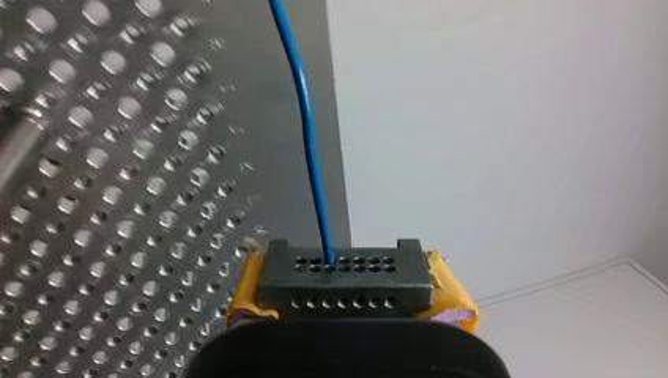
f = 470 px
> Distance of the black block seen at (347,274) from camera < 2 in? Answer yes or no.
No.
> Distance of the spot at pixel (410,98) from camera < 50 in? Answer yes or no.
Yes.
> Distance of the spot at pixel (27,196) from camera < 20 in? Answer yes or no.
Yes.
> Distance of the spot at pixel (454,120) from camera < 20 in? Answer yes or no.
No.
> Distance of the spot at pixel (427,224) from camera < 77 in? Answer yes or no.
Yes.
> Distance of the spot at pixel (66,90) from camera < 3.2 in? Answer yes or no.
No.
